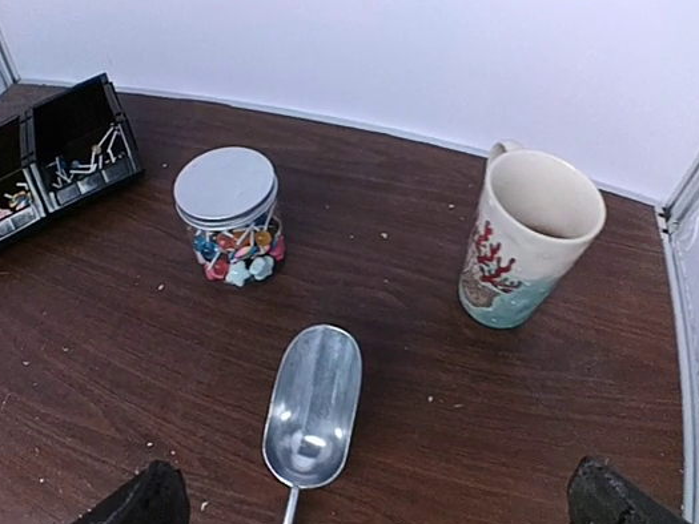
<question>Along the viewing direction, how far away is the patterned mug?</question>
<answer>Roughly 0.347 m.</answer>
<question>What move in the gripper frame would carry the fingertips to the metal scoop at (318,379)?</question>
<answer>0.036 m to the left; 0.113 m down; 0.176 m forward.</answer>
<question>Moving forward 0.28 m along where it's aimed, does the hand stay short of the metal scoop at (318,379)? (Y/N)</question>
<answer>N.</answer>
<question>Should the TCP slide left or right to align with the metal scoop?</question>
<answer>Left.</answer>
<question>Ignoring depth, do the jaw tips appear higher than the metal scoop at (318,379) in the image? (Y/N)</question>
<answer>N.</answer>
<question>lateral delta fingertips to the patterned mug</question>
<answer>0.137 m to the right.</answer>
